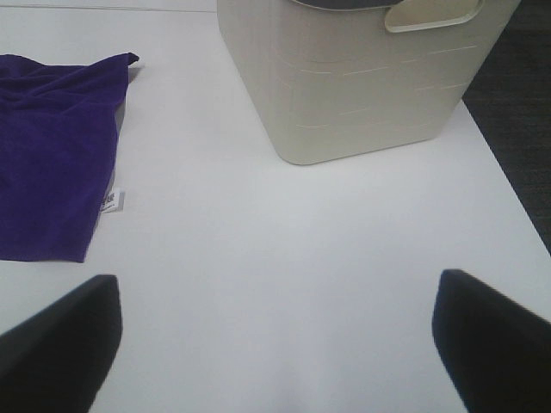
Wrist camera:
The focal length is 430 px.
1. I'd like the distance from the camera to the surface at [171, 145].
48.4 centimeters.
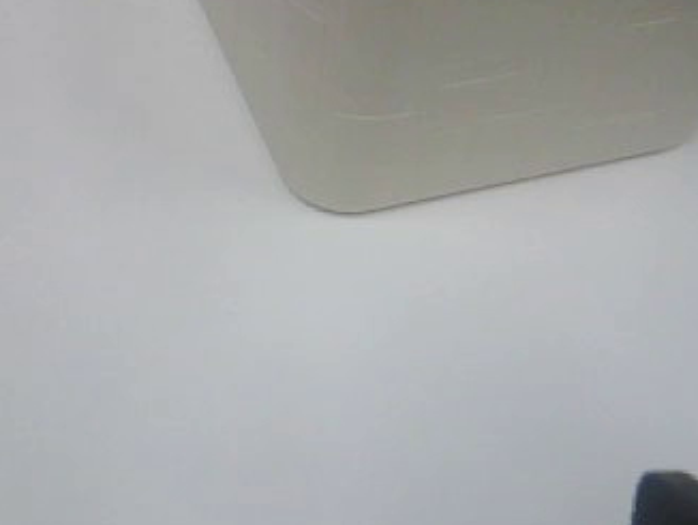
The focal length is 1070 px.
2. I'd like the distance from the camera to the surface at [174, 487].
38.6 centimeters.
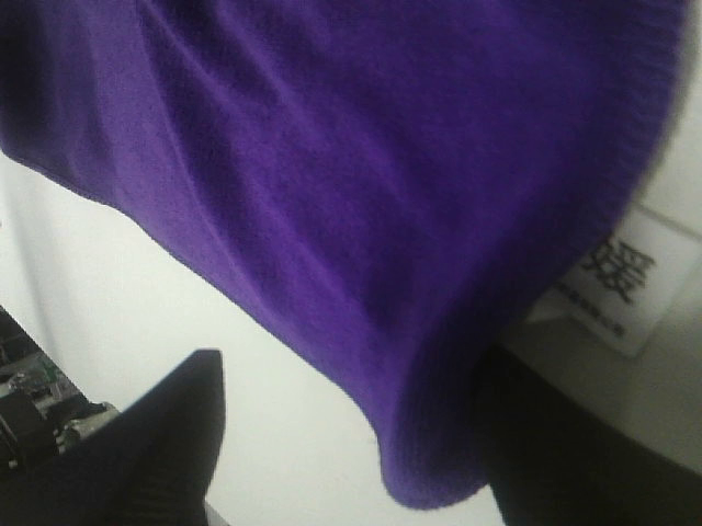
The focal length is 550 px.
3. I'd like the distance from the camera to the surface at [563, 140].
7.8 centimeters.
